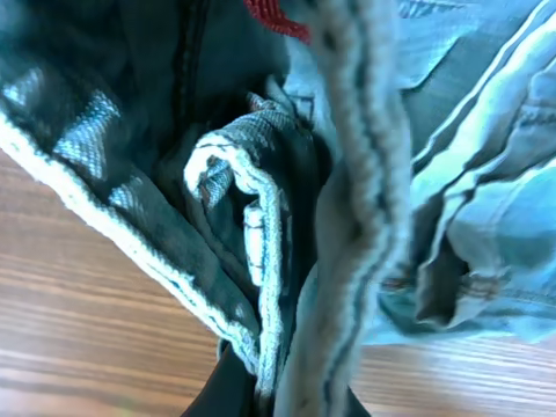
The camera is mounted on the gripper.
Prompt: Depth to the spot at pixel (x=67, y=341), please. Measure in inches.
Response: 10.1

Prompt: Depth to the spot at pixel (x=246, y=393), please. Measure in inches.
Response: 2.4

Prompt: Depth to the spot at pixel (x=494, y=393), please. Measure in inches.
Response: 13.6

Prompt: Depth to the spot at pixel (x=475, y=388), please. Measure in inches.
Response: 13.3

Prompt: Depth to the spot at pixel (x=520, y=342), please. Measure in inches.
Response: 12.3

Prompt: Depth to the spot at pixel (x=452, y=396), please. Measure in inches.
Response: 13.4

